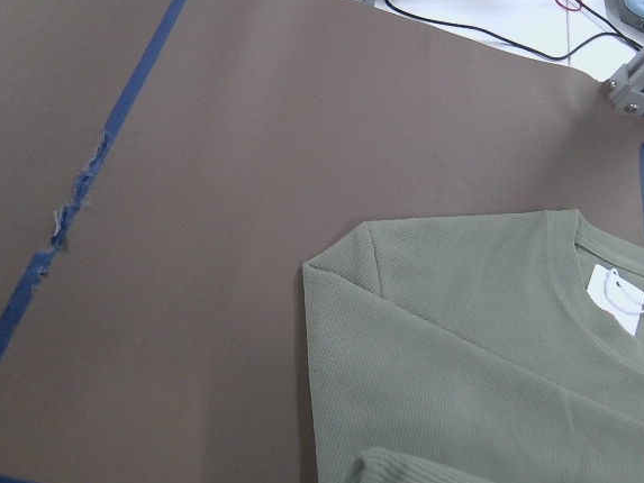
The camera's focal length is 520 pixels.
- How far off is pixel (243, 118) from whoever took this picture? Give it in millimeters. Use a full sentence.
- The z-distance from the camera to pixel (243, 118) is 366 mm.
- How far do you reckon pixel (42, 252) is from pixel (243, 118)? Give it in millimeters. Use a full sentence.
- The distance of pixel (42, 252) from pixel (243, 118) is about 154 mm.
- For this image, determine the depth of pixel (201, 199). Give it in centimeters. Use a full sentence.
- The z-distance from the camera to pixel (201, 199) is 33.1 cm.
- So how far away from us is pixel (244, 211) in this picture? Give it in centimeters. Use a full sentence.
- Pixel (244, 211) has a depth from the camera of 33.3 cm.
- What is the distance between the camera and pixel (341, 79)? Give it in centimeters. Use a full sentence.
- Pixel (341, 79) lies at roughly 40.0 cm from the camera.
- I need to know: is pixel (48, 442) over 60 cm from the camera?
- Nope
